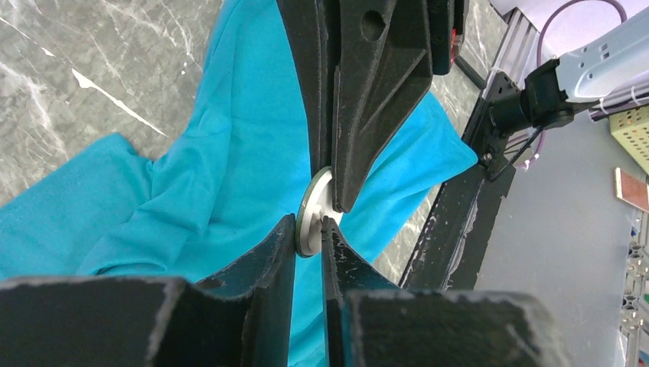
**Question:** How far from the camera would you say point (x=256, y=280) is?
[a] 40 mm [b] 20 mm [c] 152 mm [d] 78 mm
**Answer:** d

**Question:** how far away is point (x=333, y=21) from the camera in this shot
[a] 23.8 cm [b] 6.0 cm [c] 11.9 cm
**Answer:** c

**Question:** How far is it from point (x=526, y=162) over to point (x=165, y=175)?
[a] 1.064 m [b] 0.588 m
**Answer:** b

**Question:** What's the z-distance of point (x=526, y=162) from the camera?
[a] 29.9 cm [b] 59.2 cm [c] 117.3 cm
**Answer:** b

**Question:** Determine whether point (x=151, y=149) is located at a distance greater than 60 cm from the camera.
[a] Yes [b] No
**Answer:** b

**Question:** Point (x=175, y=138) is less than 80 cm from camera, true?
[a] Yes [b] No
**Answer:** a

